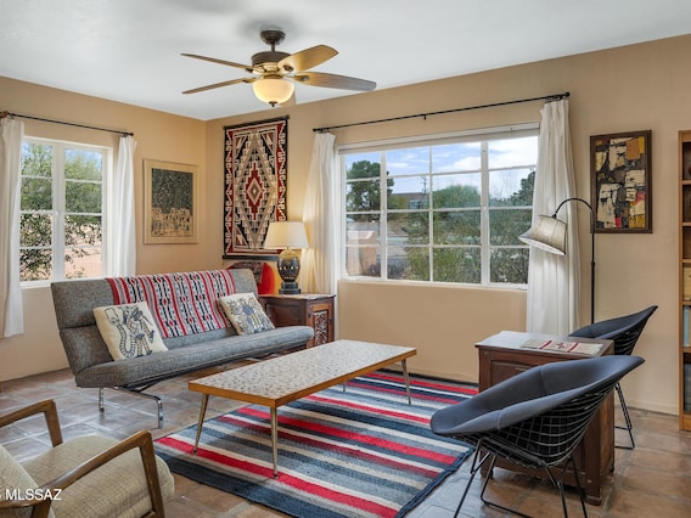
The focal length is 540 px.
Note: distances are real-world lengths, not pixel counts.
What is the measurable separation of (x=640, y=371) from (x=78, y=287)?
4.04 metres

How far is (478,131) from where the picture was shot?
14.9 ft

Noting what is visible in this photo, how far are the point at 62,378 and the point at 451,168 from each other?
3898mm

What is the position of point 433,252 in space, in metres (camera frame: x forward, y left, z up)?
(4.85, -0.80, 0.06)

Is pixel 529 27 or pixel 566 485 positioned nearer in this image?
pixel 566 485

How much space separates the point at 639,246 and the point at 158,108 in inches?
188

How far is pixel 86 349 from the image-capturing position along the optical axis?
3553 mm

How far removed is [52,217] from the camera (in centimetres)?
505

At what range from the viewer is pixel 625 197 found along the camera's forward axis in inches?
152

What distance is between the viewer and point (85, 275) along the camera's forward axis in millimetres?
5315

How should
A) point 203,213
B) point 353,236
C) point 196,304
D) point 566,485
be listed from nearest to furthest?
1. point 566,485
2. point 196,304
3. point 353,236
4. point 203,213

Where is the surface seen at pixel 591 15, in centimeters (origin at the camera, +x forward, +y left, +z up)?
(334, -154, 152)

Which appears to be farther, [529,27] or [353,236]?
[353,236]

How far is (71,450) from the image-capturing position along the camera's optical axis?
81.3 inches

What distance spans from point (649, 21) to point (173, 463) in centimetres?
393

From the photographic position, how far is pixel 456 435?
2.04m

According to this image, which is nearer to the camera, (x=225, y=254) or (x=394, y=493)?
(x=394, y=493)

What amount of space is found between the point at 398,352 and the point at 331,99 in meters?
2.78

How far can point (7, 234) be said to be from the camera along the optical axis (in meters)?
4.52

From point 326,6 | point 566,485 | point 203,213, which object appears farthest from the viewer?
point 203,213

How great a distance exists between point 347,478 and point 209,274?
258 cm

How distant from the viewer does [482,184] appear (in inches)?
181

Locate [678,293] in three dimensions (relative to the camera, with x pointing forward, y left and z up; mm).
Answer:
(3577, -2224, -232)
